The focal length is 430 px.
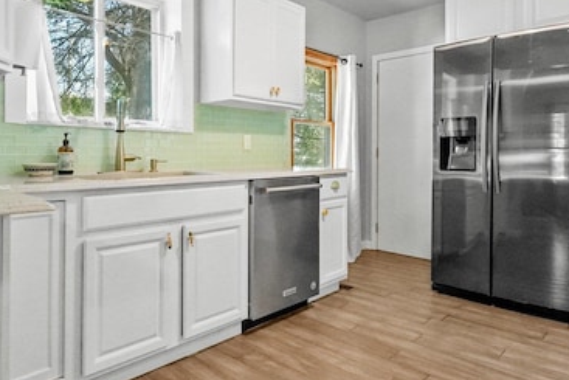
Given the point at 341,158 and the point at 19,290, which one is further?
the point at 341,158

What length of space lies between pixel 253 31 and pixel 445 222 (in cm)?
203

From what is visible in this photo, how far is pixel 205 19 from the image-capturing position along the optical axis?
2893mm

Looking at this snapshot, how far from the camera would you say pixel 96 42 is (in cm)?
244

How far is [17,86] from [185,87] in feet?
3.52

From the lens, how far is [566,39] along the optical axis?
2.83m

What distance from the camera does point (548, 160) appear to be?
9.61 ft

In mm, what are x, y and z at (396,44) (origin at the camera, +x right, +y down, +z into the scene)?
(1208, -1625, 4728)

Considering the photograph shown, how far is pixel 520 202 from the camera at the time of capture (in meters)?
3.05

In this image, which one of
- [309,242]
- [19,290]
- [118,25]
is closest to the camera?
[19,290]

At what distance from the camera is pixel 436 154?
3.41 metres

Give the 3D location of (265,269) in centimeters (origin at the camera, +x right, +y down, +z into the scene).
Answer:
(-13, 48, 269)

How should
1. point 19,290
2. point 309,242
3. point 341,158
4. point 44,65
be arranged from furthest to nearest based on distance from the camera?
point 341,158 → point 309,242 → point 44,65 → point 19,290

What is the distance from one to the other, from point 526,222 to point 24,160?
3.11m

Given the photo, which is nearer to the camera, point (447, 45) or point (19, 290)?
point (19, 290)

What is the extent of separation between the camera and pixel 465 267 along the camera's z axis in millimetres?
3327

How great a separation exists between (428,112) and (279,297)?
2625 mm

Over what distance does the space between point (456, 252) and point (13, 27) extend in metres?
3.19

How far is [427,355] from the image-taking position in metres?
2.42

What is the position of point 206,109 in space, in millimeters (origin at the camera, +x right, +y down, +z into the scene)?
(-580, -598, 3044)

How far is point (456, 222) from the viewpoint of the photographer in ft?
11.0

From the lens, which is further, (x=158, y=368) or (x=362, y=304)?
(x=362, y=304)

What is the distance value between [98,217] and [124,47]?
4.36 ft
